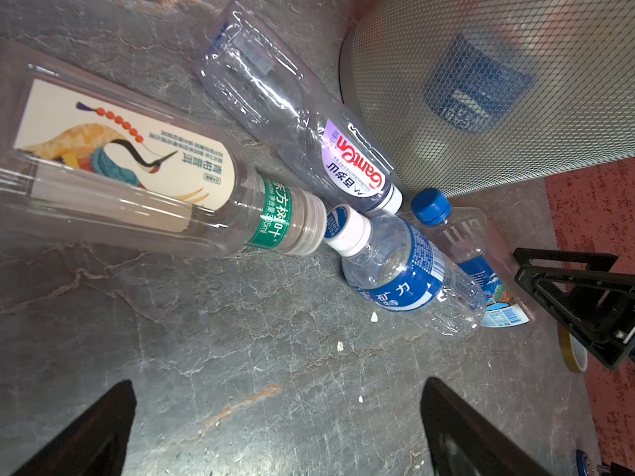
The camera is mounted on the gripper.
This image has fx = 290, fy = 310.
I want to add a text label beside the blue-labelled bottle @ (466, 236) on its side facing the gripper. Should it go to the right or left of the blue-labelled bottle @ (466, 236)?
left

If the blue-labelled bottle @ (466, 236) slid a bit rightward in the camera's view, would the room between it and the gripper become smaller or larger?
larger

